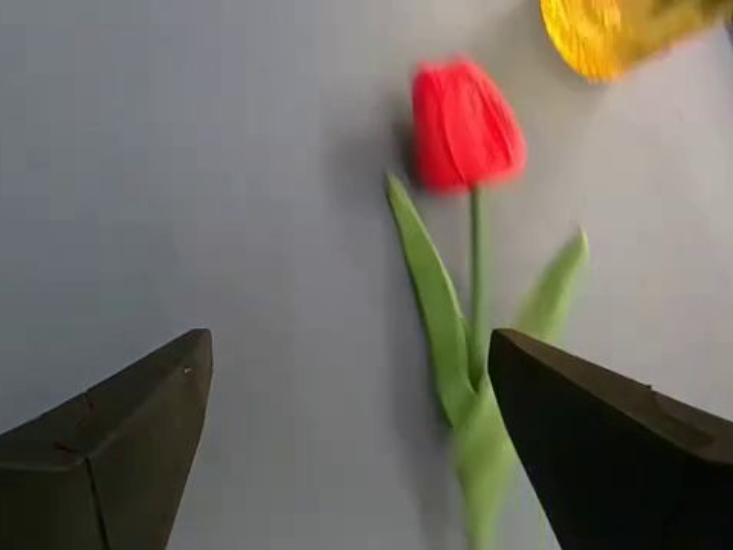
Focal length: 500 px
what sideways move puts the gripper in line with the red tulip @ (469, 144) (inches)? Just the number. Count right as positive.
1.5
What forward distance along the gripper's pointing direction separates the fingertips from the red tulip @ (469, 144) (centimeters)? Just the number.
6.9
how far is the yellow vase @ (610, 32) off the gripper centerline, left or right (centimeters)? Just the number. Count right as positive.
12.0
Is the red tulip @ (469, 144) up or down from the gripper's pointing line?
up
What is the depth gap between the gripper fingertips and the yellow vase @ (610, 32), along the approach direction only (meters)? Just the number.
0.146
